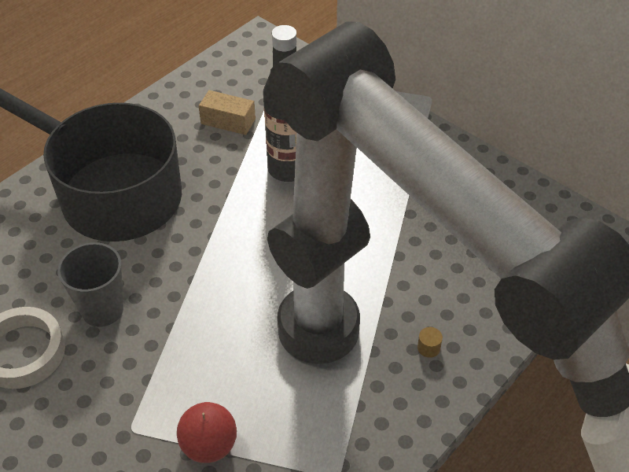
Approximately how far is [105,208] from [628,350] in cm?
68.4

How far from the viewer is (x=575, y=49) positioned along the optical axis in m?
1.389

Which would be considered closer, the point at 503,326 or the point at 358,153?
the point at 503,326

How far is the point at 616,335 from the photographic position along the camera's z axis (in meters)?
0.684

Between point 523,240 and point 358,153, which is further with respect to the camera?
point 358,153

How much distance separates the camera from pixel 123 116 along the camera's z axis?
124.8cm

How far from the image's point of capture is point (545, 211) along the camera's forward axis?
4.038 feet

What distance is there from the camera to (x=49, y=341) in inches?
41.94

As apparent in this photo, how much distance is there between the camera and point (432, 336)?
1.069 m

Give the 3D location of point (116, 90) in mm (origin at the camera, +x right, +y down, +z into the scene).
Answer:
(-514, -377, 2362)

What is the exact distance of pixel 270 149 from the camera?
48.58 inches

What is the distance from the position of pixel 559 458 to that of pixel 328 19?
55.55 inches

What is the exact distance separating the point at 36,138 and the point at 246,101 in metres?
1.096

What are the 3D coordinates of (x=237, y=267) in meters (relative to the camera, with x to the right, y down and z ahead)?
(-0.100, 0.041, 1.166)

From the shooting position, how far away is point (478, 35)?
1509 mm

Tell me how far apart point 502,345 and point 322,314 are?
0.749 ft
